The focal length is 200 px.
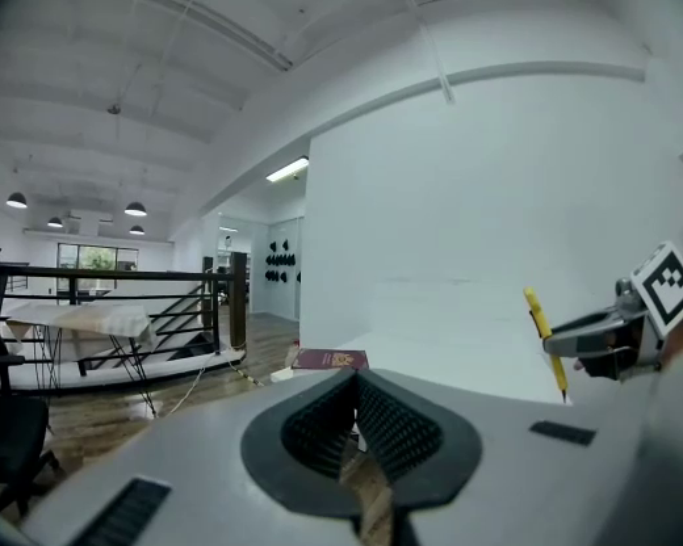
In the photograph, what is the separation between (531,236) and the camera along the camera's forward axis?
60.5cm

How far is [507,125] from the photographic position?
622 mm

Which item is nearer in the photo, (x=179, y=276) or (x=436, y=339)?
(x=436, y=339)

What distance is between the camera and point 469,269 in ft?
2.50

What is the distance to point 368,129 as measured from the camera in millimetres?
1094

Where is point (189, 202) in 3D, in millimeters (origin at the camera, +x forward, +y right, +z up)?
(3872, -3524, 1601)

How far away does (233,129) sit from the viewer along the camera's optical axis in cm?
253.1

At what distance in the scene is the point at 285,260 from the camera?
4742mm

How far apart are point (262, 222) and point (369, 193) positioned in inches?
182.38

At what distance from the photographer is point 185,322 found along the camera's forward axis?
9.230ft

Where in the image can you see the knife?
(544, 331)

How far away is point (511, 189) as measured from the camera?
2.118ft

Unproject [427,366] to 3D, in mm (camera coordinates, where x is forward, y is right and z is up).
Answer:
(605, 289, -323)

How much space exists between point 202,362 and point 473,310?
8.151ft

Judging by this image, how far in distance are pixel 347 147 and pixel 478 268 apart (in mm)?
1085

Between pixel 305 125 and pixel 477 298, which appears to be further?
pixel 305 125

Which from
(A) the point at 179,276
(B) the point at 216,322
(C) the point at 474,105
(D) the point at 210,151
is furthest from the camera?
(D) the point at 210,151

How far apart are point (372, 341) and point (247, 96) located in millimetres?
3869
